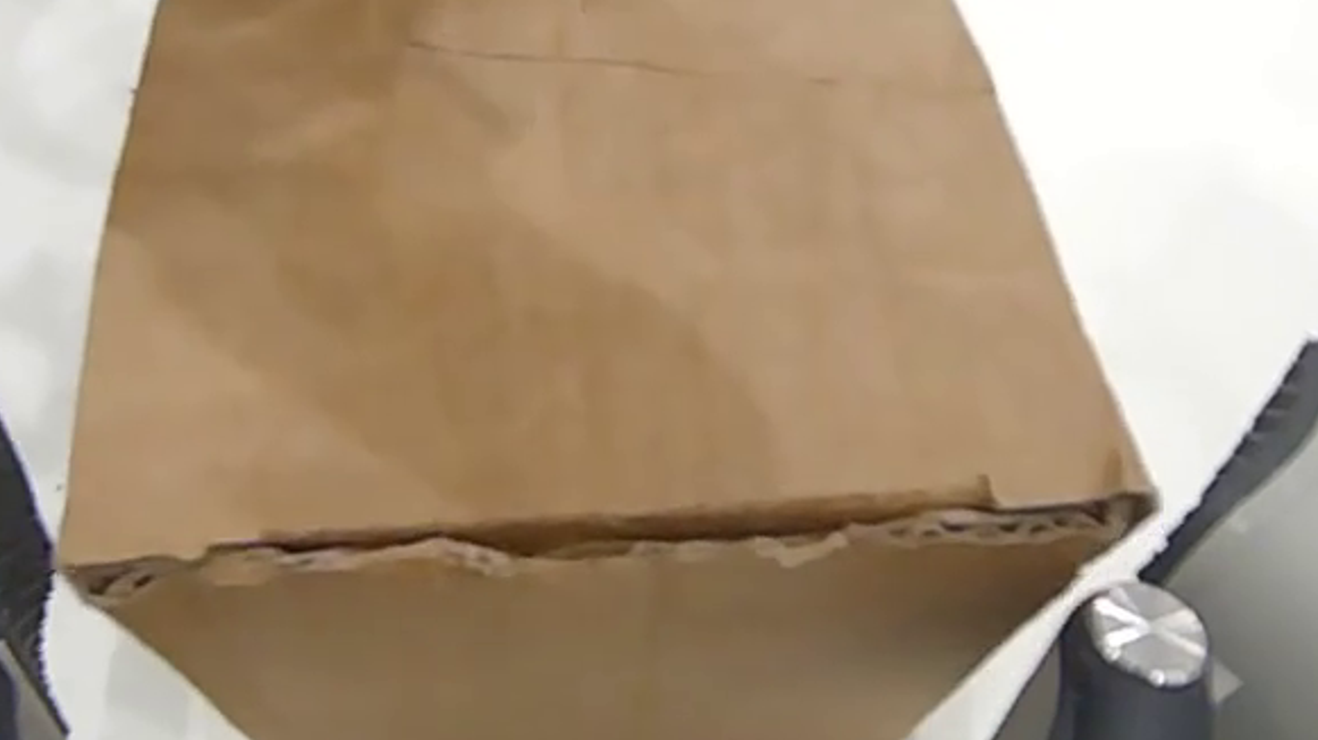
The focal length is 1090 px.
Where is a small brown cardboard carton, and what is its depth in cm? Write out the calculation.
Position in the image: (593, 364)
Opposite edges: (87, 348), (1071, 308)
Apparent size = sqrt((1071 - 87)**2 + (348 - 308)**2) = 985 px
Actual size ~ 7.8 cm
Distance = focal length * actual size / apparent size = 1090 * 7.8 / 985 = 8.6 cm
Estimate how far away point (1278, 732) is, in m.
0.072
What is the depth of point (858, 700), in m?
0.121
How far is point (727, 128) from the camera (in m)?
0.095
